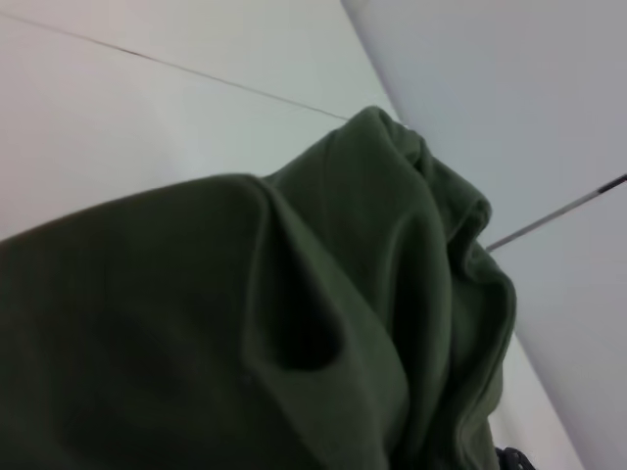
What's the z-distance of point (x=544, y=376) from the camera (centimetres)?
Roughly 70.5 cm.
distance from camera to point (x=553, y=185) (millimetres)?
Roughly 694 mm.
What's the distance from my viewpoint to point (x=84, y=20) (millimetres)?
Roughly 385 mm.
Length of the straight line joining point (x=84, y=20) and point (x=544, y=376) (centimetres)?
Roughly 60.8 cm.
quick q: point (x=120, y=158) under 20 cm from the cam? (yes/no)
No.
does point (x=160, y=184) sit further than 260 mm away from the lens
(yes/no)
Yes.
